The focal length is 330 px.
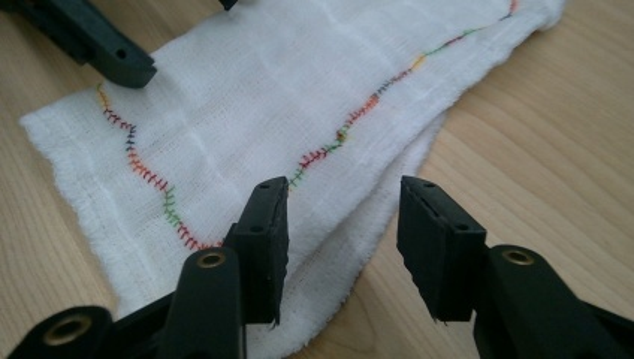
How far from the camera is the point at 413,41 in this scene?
174mm

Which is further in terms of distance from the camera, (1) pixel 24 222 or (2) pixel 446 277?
(1) pixel 24 222

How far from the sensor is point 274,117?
148 millimetres

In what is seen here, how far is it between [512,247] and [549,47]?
0.597 feet

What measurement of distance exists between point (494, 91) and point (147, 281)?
0.601 ft

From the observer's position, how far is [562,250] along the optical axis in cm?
13.4

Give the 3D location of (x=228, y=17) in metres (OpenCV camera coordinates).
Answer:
(-0.048, -0.087, 0.174)

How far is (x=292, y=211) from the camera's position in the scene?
11.2 centimetres

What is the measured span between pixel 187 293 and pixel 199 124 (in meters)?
0.107

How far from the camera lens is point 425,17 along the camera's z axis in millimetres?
183

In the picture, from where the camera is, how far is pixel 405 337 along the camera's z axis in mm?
117

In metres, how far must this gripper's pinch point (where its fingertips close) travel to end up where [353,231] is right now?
0.012

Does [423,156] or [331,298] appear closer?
[331,298]

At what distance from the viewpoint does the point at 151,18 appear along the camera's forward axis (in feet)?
0.612

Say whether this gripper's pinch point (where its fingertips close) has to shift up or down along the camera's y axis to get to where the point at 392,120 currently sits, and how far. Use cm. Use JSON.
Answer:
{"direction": "up", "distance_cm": 3.4}

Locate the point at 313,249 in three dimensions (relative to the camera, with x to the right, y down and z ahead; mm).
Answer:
(-1, 22, 103)

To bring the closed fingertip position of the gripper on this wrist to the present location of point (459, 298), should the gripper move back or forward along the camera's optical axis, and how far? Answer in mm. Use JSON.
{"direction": "back", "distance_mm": 40}

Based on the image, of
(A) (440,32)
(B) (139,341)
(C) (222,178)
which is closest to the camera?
(B) (139,341)

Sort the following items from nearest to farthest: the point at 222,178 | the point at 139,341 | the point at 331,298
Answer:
the point at 139,341 → the point at 331,298 → the point at 222,178

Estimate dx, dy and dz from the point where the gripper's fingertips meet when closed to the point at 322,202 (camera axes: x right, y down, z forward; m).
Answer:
(-0.007, 0.002, 0.002)

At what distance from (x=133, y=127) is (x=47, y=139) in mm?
39

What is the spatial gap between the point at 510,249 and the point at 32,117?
0.199m

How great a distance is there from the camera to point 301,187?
0.120 m

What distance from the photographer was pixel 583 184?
149 mm

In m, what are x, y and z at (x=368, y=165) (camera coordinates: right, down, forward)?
(0.020, -0.005, 0.127)

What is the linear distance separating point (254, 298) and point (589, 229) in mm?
147

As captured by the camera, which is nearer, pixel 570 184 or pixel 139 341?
pixel 139 341
